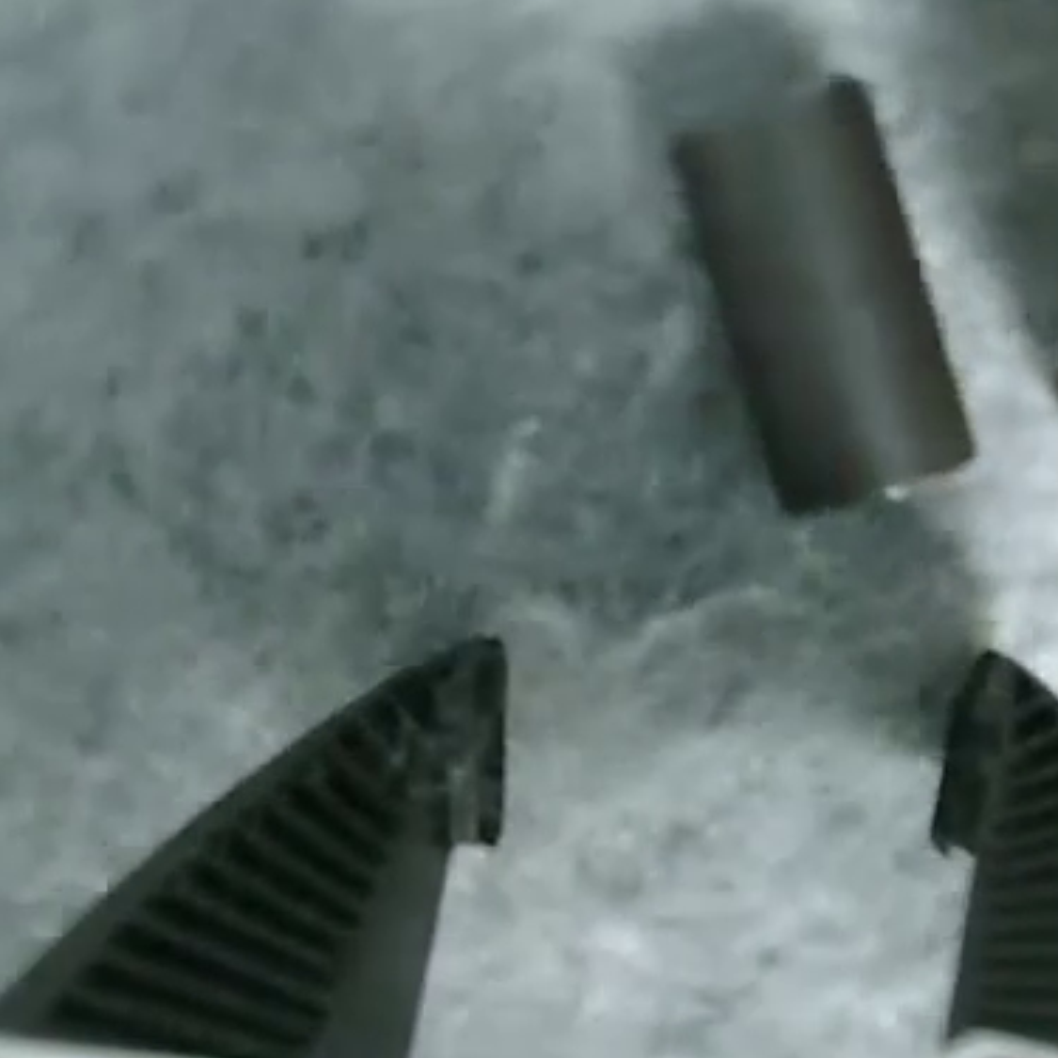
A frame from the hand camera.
Figure out the length of the dark sleeve seen at 819,289. In centimeters, please.
=> 3.3
Give me the width of the dark sleeve seen at 819,289, please. In centimeters, please.
=> 1.7
